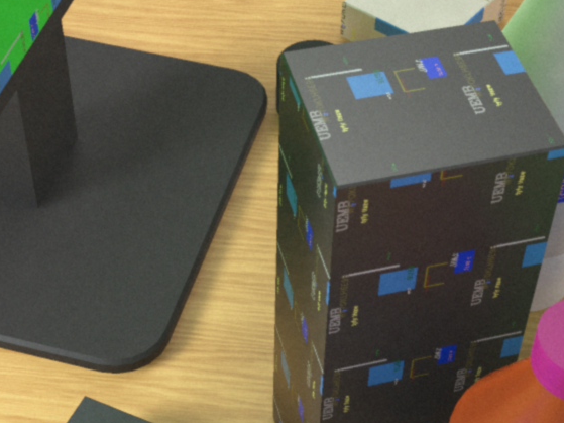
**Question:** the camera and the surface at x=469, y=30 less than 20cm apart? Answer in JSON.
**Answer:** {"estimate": false}

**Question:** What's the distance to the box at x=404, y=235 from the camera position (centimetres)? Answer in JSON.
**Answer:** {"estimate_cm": 40.8}

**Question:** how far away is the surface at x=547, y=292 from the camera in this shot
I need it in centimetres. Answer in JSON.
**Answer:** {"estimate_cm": 62.1}

